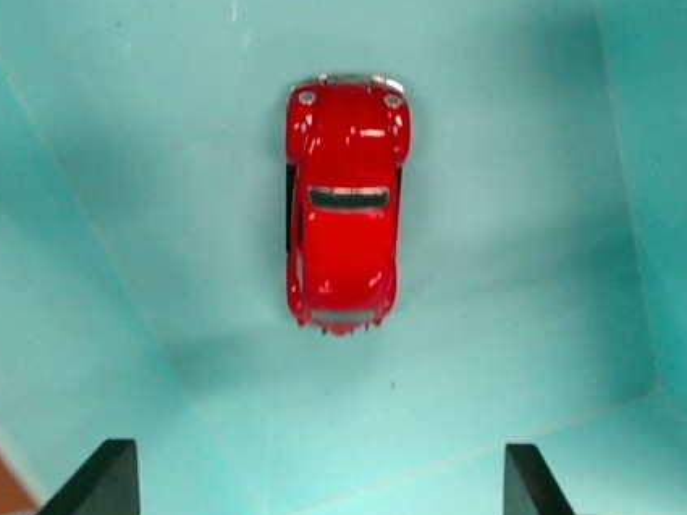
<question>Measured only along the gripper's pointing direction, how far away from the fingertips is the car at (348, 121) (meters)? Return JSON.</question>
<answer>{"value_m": 0.056}</answer>
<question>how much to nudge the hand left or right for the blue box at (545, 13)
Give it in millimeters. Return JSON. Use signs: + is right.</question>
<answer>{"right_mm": 76}</answer>
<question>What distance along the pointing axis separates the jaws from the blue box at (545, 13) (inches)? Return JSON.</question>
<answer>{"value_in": 3.0}</answer>
